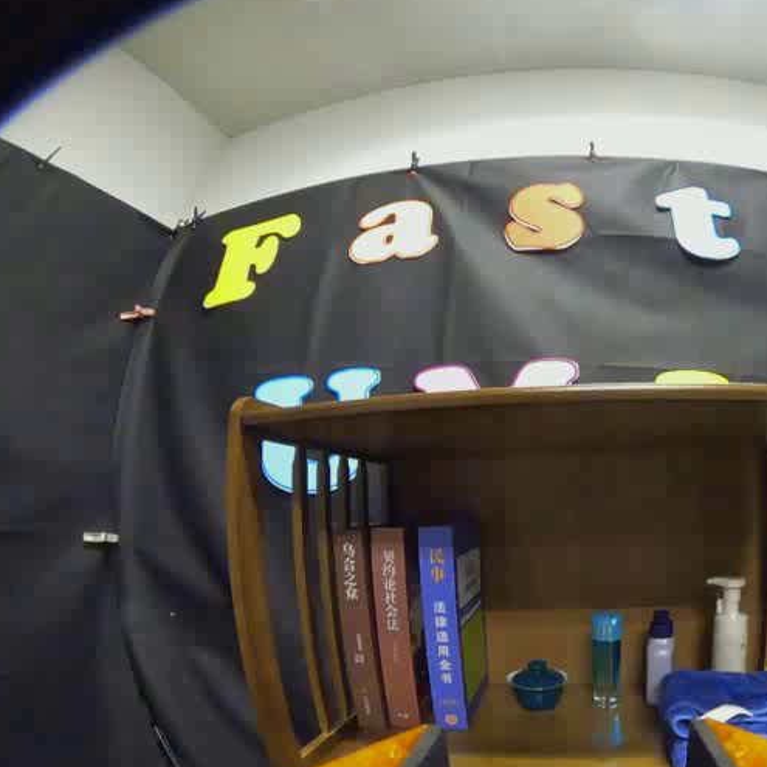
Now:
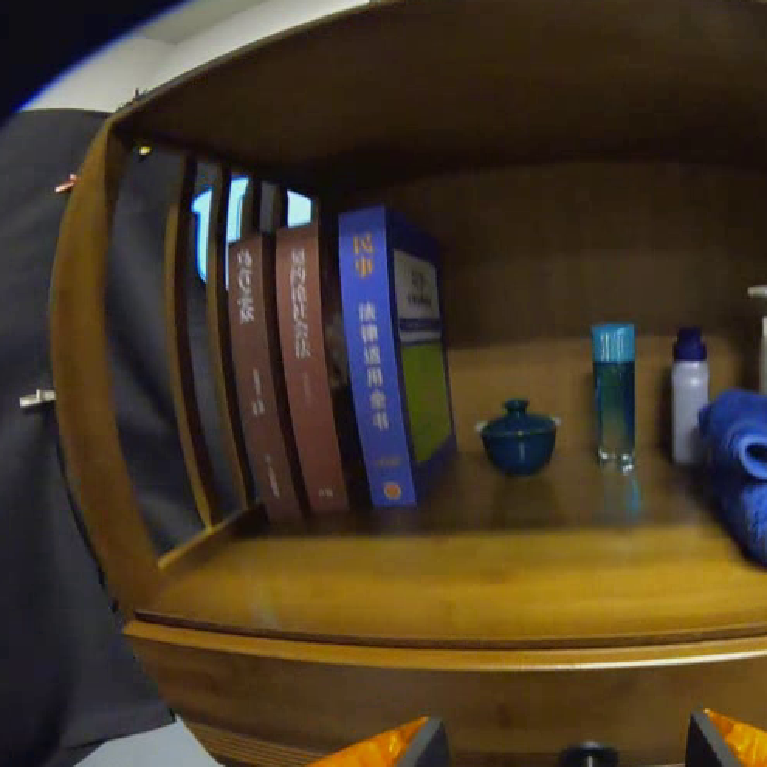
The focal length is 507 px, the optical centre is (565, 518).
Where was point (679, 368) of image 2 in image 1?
[652, 641]
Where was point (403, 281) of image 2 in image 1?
[463, 577]
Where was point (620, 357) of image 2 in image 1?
[611, 638]
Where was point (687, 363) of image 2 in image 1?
[658, 639]
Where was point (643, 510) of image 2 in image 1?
[621, 742]
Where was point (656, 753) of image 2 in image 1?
out of view
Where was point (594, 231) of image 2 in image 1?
[598, 513]
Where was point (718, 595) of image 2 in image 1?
out of view
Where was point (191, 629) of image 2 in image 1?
out of view
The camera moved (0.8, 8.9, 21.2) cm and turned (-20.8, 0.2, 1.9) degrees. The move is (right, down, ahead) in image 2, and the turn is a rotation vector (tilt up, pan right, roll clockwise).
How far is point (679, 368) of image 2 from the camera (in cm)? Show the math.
Same point in image 1: (652, 641)
Lens distortion: too large to triangulate
Estimated depth ≈ 44.2 cm
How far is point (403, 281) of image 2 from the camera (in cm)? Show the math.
Same point in image 1: (463, 577)
Lens distortion: too large to triangulate
Estimated depth ≈ 37.2 cm
